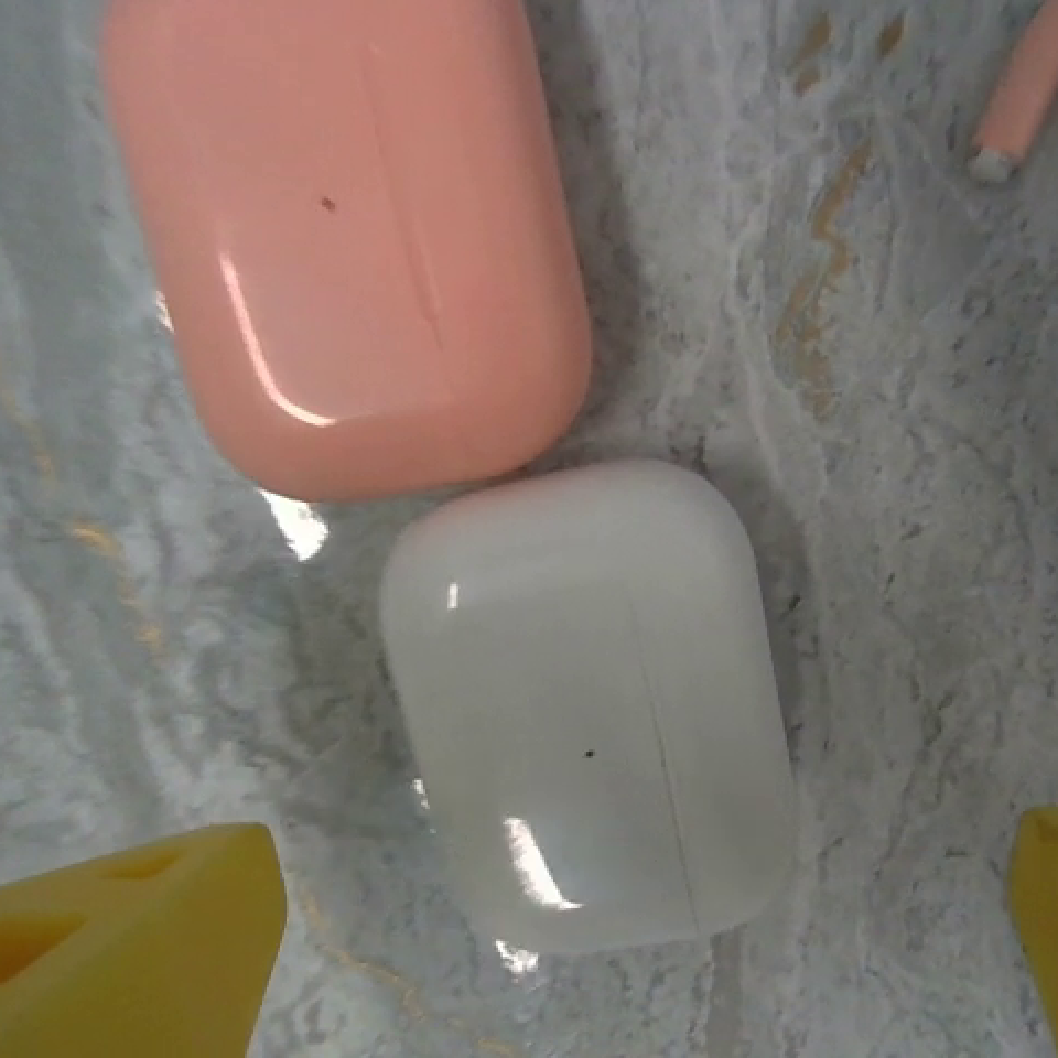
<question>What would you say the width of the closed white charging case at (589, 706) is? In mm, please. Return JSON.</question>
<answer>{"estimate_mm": 43}</answer>
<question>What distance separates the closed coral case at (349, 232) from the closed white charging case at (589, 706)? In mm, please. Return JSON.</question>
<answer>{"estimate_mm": 56}</answer>
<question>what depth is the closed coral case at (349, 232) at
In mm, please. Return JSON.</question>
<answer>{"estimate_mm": 85}</answer>
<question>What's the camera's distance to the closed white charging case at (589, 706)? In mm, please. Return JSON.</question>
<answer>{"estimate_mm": 97}</answer>
